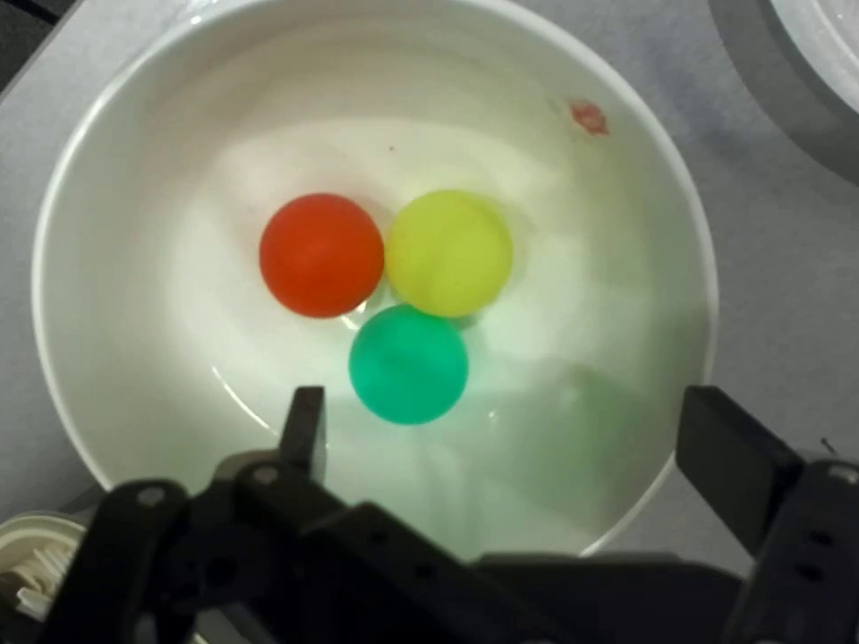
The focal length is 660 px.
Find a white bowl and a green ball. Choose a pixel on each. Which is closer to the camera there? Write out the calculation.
White bowl: at (700, 241), depth ≈ 15.4 cm
Green ball: at (410, 366), depth ≈ 21.4 cm
Comparison: 15.4 < 21.4
Closer to the camera: white bowl
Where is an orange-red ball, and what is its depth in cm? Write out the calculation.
Position in the image: (322, 256)
Opposite edges: (259, 255), (383, 255)
Size in the image = 383 − 259 = 124 px
Physical size ≈ 4.0 cm
Depth = focal length × physical size / size in the image = 660 × 4.0 / 124 = 21.3 cm
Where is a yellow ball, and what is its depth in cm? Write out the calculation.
Position in the image: (449, 253)
Opposite edges: (385, 254), (514, 254)
Size in the image = 514 − 385 = 129 px
Physical size ≈ 4.0 cm
Depth = focal length × physical size / size in the image = 660 × 4.0 / 129 = 20.5 cm
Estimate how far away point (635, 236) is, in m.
0.180
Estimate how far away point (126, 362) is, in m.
0.207
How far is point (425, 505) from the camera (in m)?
0.236
